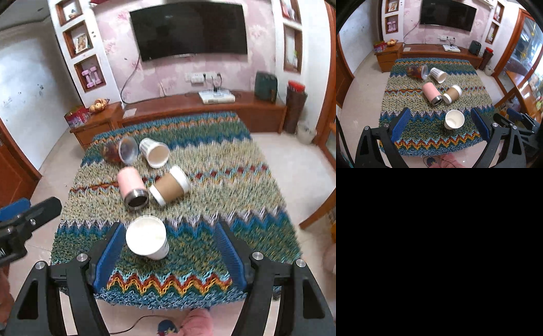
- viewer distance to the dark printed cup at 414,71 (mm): 417
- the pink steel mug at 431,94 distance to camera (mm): 342
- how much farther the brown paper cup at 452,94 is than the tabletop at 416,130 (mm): 74
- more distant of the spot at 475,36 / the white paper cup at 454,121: spot at 475,36
